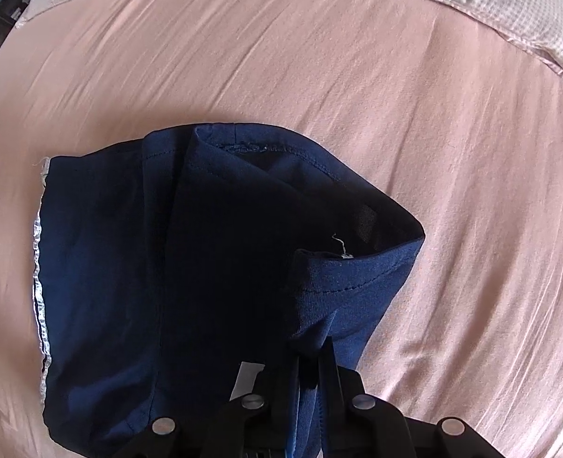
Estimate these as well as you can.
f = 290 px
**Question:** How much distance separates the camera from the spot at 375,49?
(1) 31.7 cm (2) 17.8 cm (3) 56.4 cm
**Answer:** (2) 17.8 cm

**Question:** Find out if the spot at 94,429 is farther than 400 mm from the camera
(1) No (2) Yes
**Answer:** (1) No

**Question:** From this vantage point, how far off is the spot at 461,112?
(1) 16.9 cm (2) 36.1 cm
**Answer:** (1) 16.9 cm

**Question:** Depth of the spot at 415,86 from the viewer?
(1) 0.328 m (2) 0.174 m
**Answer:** (2) 0.174 m

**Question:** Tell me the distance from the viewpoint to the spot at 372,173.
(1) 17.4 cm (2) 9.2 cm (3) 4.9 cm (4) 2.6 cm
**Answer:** (1) 17.4 cm

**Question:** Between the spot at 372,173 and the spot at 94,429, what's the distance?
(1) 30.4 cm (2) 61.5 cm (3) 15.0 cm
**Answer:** (1) 30.4 cm

